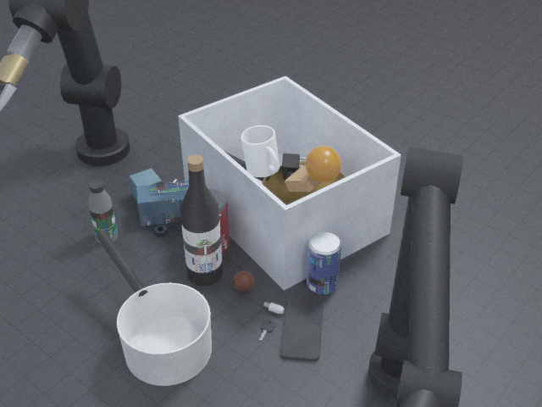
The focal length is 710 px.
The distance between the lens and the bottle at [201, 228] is 4.5 feet.
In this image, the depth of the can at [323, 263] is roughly 4.6 feet.
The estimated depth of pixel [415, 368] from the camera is 3.3 feet.
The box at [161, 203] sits 5.2 feet from the camera.
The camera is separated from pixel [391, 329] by 4.0 feet.
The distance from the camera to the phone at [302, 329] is 4.5 feet.
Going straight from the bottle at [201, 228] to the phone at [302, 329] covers 0.9 feet.
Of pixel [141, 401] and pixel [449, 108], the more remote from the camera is pixel [449, 108].
